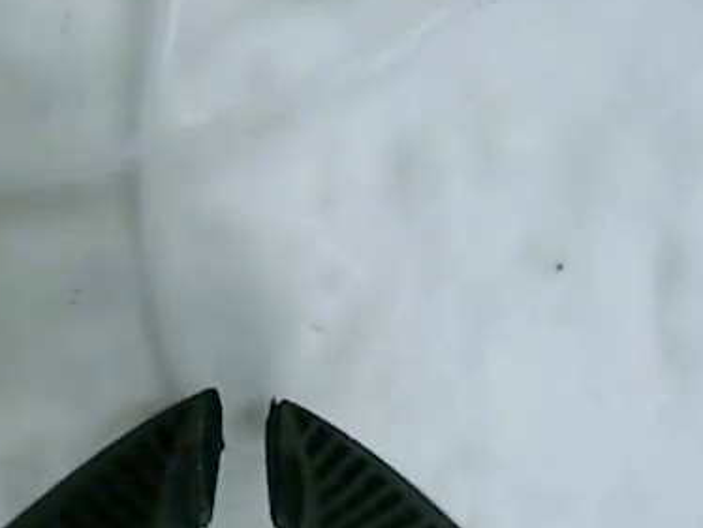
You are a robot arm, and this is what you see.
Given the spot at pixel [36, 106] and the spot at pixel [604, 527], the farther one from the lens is the spot at pixel [604, 527].
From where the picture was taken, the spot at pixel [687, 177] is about 13.2 centimeters away.
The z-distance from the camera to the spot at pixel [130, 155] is 12.2 centimeters.
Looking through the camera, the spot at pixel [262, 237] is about 12.7 centimeters away.
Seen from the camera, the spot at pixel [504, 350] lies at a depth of 13.6 centimeters.
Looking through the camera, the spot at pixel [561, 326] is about 13.6 centimeters away.
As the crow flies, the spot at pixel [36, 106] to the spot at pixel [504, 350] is 7.9 centimeters.
